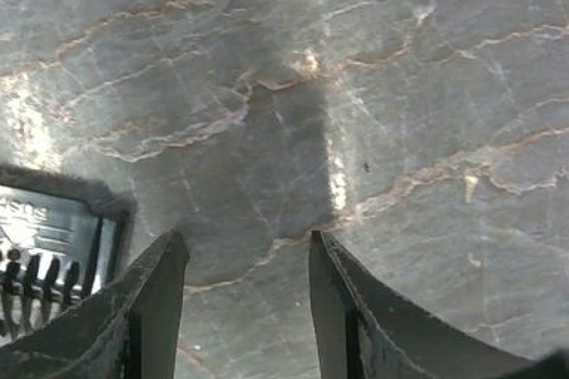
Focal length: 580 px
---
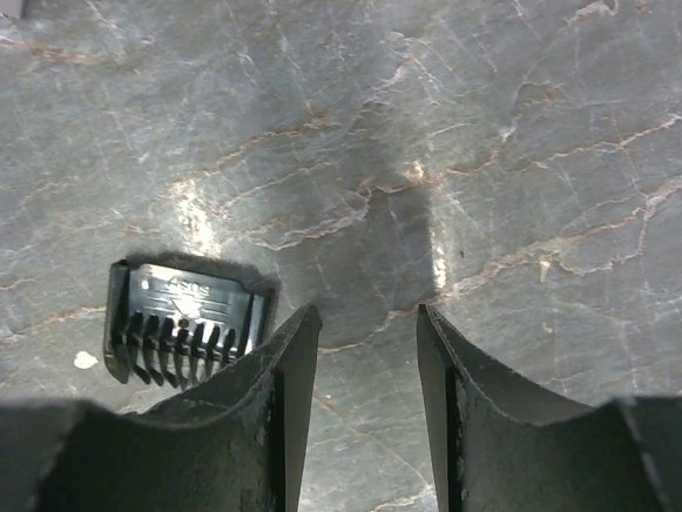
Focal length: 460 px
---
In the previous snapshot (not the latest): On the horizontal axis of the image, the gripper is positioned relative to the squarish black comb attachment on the right.
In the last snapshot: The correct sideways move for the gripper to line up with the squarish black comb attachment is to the left.
